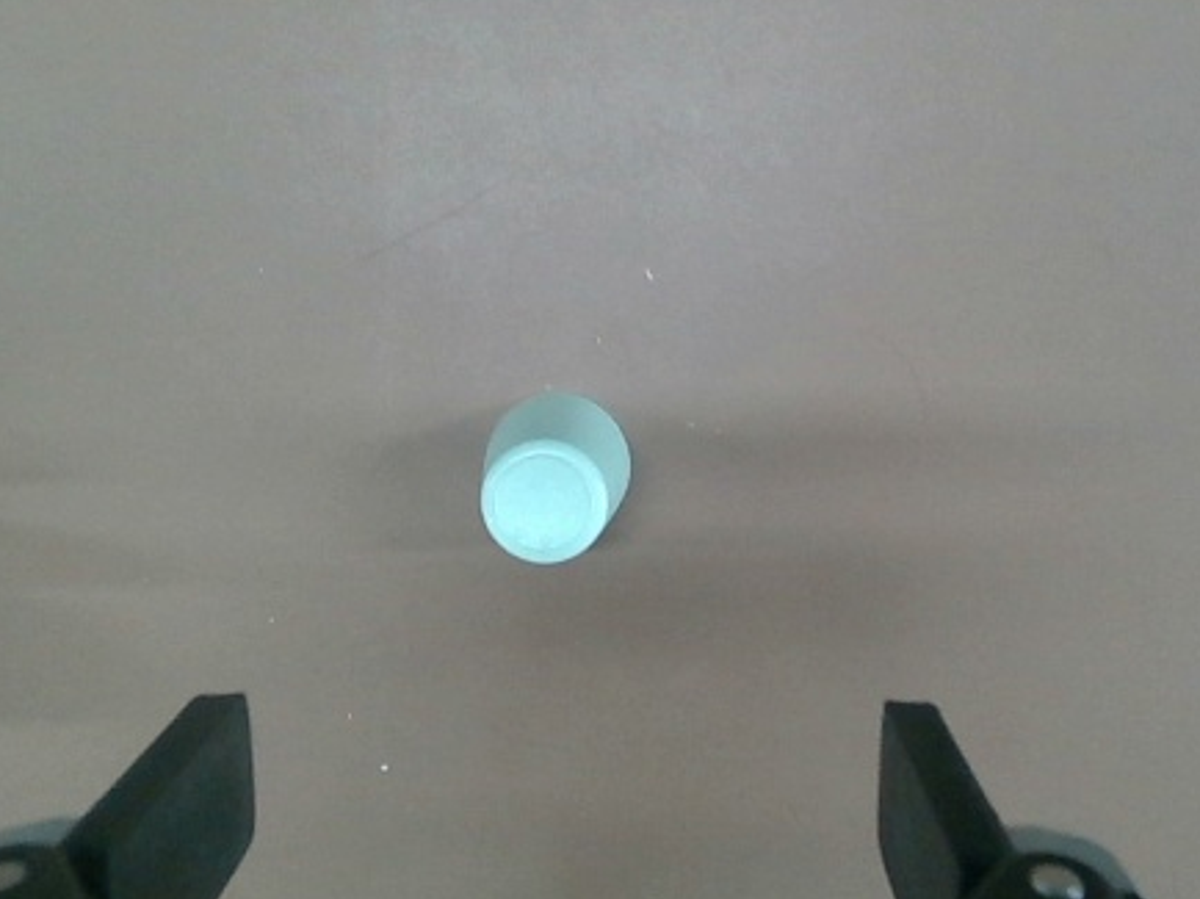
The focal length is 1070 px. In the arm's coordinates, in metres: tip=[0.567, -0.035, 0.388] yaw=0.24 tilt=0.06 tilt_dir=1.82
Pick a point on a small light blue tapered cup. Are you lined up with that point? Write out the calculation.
Small light blue tapered cup: at (559, 452)
Going straight down, the gripper lands at: (621, 411)
Gap right in the picture ~ -0.025 m
Gap up in the picture ~ -0.007 m
Picture right, in the arm's axes = (cos(yaw), sin(yaw)) = (cos(0.24), sin(0.24)) = (0.971, 0.238)
Picture up, in the arm's axes = (-sin(yaw), cos(yaw)) = (-0.238, 0.971)
Move = gap right * picture right + gap up * picture up = -0.025 * (0.971, 0.238) + (-0.007) * (-0.238, 0.971) = (-0.023, -0.013) m
Target = tip + move = (0.567, -0.035) + (-0.023, -0.013) = (0.544, -0.048) m
Length of the move = sqrt((-0.023)**2 + (-0.013)**2) = 0.026 m
Lined up (within 0.02 m)? 0.026 >= 0.02, so no
